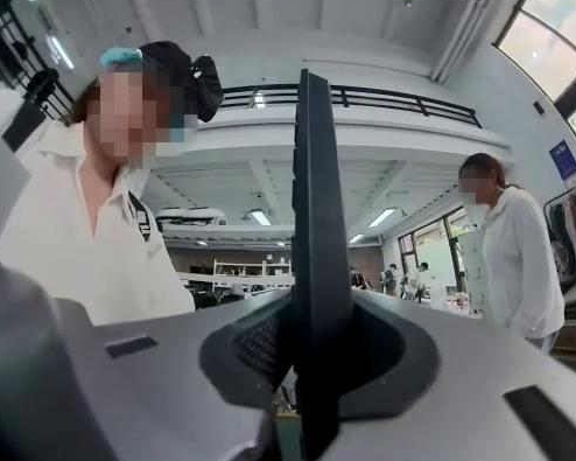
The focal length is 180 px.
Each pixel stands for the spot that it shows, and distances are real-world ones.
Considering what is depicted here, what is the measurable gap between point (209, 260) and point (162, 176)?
15.756 ft

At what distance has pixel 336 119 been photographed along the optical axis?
154.1 cm

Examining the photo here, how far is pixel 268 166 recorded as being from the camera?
236.5cm

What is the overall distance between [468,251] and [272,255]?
5947mm

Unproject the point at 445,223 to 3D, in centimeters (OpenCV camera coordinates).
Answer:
(381.4, -4.0, 327.2)

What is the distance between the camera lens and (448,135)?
4.758 feet

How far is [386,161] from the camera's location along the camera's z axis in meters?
2.143

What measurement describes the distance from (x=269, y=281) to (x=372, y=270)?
5145mm

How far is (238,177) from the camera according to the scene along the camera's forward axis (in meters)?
2.746

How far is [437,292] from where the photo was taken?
3.109 metres

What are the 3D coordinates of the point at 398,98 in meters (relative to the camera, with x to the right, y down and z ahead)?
(1.681, -2.057, 1.939)

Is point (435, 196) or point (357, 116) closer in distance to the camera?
point (357, 116)

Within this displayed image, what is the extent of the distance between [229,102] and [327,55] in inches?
87.45

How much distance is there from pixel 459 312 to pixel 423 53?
19.495ft

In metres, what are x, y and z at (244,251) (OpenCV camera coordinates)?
(-1.697, 0.824, 6.945)

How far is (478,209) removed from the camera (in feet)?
6.936

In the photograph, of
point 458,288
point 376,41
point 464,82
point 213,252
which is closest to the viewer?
point 464,82

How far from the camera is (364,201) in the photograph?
3459mm

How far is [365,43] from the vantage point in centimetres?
215.3

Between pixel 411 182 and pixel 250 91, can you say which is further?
pixel 411 182

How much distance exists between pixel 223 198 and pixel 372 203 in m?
2.957

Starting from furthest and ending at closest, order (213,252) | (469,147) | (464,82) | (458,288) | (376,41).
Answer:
(213,252) → (458,288) → (376,41) → (464,82) → (469,147)

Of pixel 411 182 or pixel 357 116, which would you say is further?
pixel 411 182
